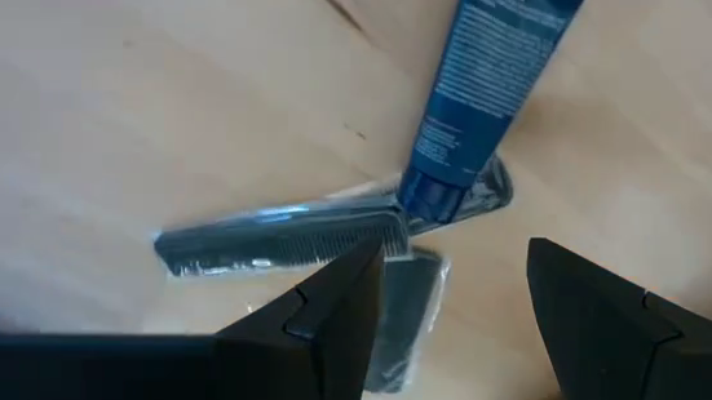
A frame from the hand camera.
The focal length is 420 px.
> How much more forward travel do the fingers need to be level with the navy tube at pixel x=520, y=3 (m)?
Approximately 0.066 m
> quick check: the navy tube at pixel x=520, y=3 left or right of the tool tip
Right
